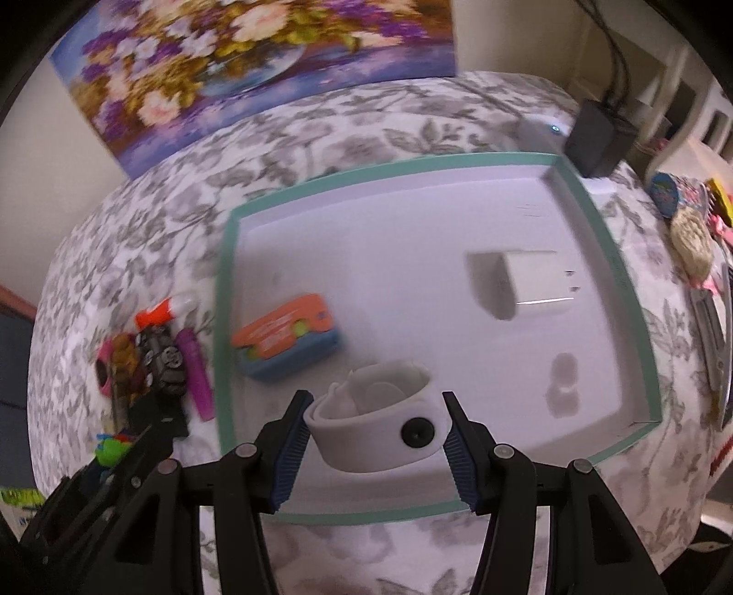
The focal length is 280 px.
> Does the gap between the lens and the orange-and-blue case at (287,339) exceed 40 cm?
no
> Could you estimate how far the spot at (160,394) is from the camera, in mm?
about 169 mm
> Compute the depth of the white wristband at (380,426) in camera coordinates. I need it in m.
about 0.079 m
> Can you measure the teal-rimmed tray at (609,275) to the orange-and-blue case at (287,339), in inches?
about 9.5 in
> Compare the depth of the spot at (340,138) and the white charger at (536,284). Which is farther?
the spot at (340,138)
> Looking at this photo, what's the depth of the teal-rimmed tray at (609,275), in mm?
about 157 mm
